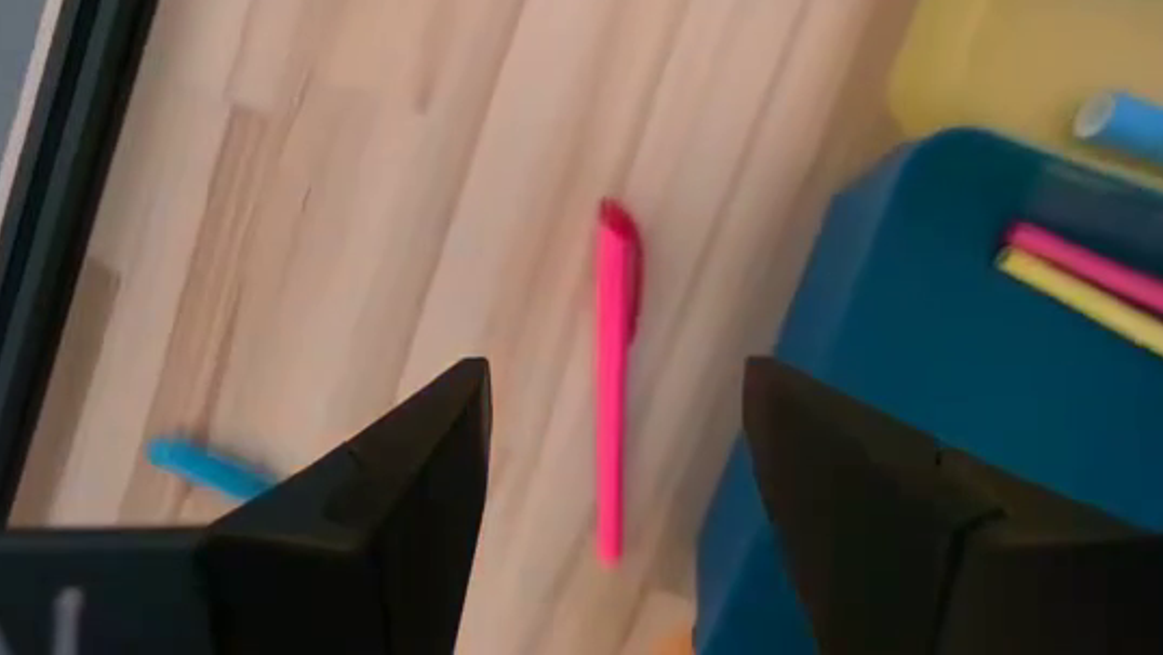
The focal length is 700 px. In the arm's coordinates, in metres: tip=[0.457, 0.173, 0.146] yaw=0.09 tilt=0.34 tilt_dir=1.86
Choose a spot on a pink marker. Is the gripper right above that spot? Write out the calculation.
Pink marker: pixel (612, 375)
Where the gripper would land: (617, 318)
Gap right in the picture: about -0.002 m
Gap up in the picture: about -0.022 m
Picture right, in the arm's axes = (cos(yaw), sin(yaw)) = (cos(0.09), sin(0.09)) = (0.996, 0.090)
Picture up, in the arm's axes = (-sin(yaw), cos(yaw)) = (-0.090, 0.996)
Move = gap right * picture right + gap up * picture up = -0.002 * (0.996, 0.090) + (-0.022) * (-0.090, 0.996) = (0.000, -0.022) m
Goal = tip + move = (0.457, 0.173) + (0.000, -0.022) = (0.457, 0.151) m
Length of the move = sqrt(0.000^2 + (-0.022)^2) = 0.022 m
Lined up (within 0.02 m)? 0.022 >= 0.02, so no
